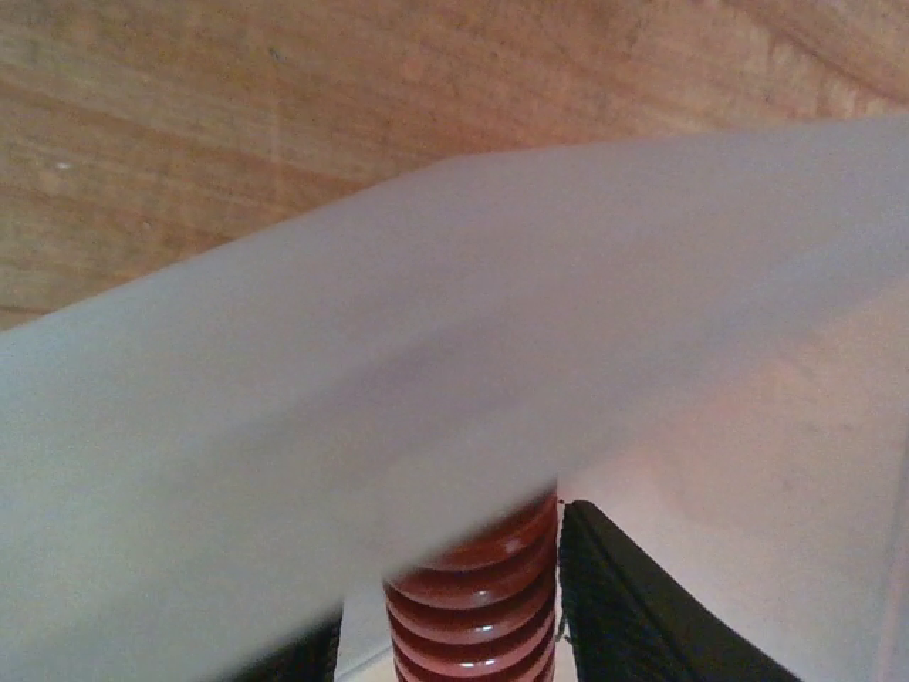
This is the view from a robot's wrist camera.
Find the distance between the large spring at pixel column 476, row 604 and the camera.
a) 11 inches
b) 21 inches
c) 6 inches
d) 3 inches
d
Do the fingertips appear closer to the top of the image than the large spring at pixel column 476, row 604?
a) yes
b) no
a
